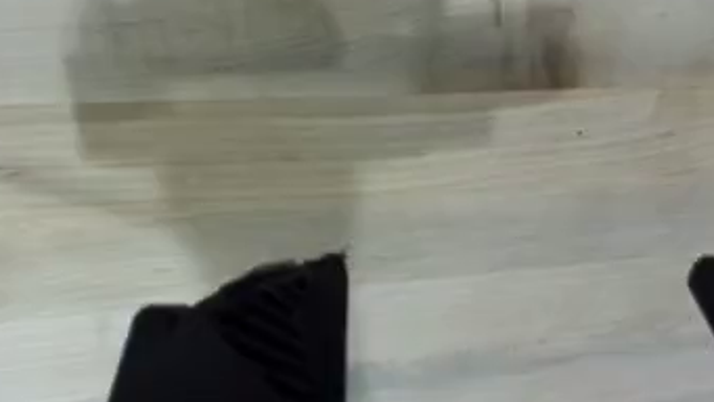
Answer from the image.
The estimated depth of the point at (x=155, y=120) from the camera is 28.2 centimeters.
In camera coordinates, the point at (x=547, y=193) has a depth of 35.2 centimeters.
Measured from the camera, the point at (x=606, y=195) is 36.3 centimeters away.
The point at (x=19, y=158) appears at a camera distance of 27.4 centimeters.
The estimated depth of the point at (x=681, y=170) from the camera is 36.9 centimeters.
